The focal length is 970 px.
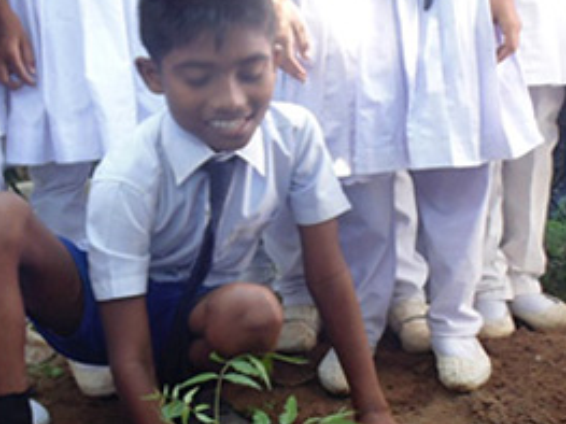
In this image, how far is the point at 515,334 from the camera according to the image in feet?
10.1

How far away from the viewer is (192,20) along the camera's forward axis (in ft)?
6.97

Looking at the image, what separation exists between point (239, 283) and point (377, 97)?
770 mm

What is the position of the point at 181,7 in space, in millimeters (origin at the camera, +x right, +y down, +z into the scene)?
(-224, -443, 2152)

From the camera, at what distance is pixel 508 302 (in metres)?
3.28

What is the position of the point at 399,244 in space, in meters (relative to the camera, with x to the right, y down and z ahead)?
(0.37, 0.11, 3.15)

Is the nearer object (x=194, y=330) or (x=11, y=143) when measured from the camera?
(x=194, y=330)

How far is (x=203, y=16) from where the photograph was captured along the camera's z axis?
212 cm

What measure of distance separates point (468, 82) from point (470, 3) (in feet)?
0.70

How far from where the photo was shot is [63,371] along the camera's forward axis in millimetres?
3103

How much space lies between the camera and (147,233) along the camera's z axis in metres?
2.15

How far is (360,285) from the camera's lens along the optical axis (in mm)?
2921

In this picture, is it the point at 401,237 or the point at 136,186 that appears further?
the point at 401,237

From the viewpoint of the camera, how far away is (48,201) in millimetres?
2869

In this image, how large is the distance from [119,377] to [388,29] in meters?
1.31

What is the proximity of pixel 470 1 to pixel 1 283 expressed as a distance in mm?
1489

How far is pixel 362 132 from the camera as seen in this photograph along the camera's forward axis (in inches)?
109

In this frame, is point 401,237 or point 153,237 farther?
point 401,237

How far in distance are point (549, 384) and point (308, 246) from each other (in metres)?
0.89

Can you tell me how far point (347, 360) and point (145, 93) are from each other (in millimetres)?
1048

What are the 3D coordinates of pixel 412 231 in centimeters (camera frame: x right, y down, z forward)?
(41, 7, 319)
